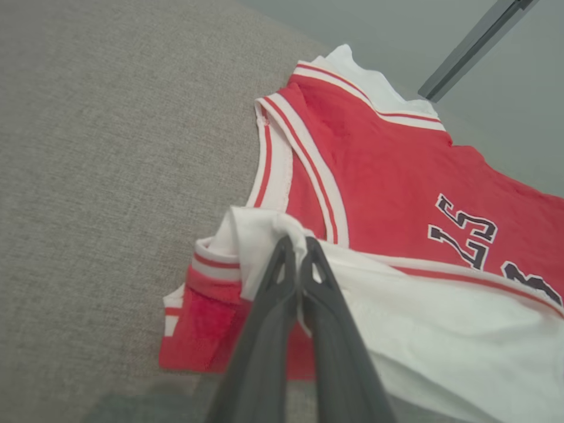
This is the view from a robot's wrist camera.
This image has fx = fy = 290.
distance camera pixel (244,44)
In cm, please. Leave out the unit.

25.6

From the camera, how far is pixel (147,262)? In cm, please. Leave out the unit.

13.3

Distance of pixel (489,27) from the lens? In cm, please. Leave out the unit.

52.5

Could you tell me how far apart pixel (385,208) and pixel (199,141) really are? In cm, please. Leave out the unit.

12.8

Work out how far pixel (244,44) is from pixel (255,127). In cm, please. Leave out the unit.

10.5

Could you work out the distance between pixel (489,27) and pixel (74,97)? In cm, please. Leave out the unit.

69.7

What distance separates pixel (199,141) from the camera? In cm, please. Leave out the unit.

17.7

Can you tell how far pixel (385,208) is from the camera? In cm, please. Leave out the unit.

19.4

